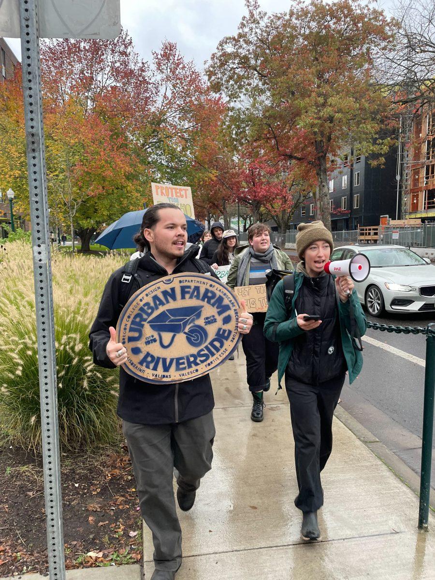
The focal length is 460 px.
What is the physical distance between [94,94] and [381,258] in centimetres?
1894

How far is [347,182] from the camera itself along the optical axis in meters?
56.0

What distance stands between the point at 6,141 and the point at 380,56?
641 inches

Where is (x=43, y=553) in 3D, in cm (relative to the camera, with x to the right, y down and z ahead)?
(-105, 159, 280)

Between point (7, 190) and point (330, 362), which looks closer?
point (330, 362)

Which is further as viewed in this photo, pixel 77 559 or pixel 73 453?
pixel 73 453

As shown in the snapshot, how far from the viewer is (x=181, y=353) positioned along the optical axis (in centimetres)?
254

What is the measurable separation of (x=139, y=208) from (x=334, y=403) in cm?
2308

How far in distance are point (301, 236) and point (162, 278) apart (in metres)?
1.01

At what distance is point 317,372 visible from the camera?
112 inches

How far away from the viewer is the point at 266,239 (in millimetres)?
4879

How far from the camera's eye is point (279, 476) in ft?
11.8

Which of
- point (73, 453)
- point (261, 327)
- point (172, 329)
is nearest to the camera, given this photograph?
point (172, 329)

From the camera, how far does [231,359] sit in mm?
7098

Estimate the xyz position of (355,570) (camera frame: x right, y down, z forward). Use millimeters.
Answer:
(772, 1576, 2598)

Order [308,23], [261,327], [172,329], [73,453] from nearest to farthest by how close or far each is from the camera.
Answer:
1. [172,329]
2. [73,453]
3. [261,327]
4. [308,23]

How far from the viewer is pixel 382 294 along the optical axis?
9852mm

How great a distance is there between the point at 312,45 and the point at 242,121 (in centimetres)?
467

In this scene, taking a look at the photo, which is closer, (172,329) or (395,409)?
(172,329)

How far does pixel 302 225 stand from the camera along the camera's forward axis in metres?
3.26

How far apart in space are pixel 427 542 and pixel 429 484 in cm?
33

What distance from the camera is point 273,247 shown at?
5254 millimetres

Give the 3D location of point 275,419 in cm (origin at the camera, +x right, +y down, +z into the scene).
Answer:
(59, 132, 473)
